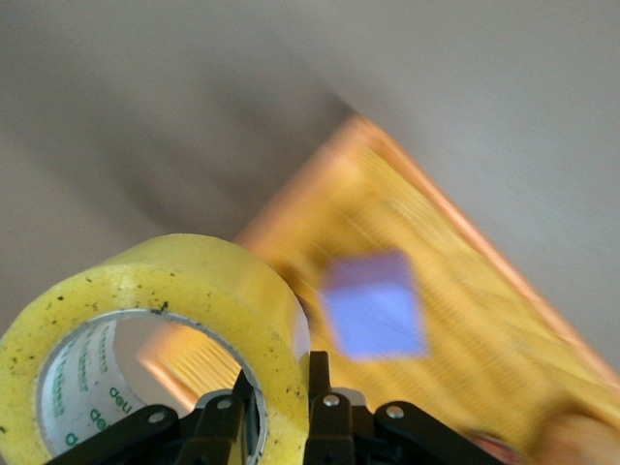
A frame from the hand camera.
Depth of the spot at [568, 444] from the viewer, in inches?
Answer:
The estimated depth of the spot at [568, 444] from the camera is 12.2 in.
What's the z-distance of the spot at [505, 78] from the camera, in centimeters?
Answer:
The z-distance from the camera to the spot at [505, 78] is 27.4 cm.
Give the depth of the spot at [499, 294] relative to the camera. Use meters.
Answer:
From the lens, the spot at [499, 294] is about 0.278 m away.
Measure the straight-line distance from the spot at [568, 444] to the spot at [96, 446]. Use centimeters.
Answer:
distance from the spot at [568, 444] to the spot at [96, 446] is roughly 36.6 cm
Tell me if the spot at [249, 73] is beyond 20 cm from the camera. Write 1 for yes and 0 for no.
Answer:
1
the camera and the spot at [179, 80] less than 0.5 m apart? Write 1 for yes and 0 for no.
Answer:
1
